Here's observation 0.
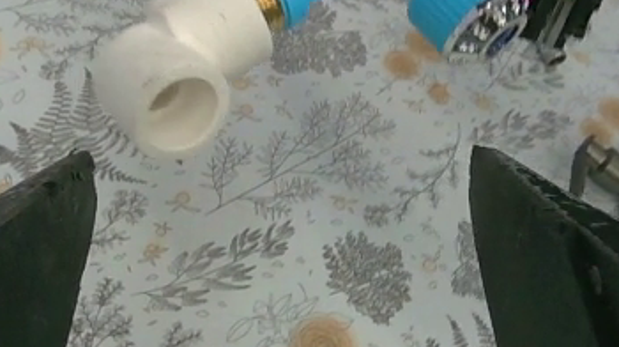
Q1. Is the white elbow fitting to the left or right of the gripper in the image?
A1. left

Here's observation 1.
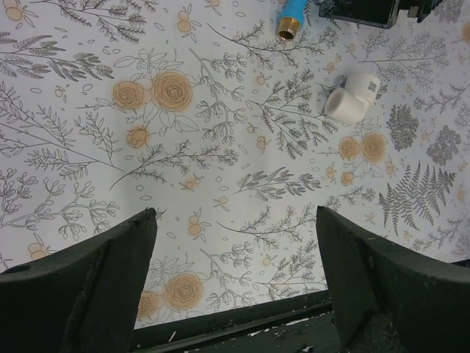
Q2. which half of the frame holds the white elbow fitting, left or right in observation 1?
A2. right

